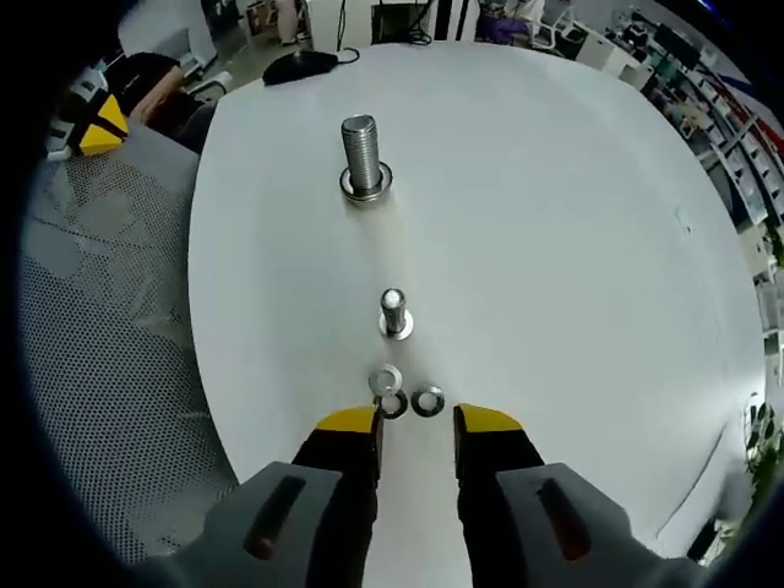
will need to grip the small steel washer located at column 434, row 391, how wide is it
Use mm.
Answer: roughly 19 millimeters
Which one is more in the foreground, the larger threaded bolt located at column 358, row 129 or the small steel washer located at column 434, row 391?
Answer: the larger threaded bolt
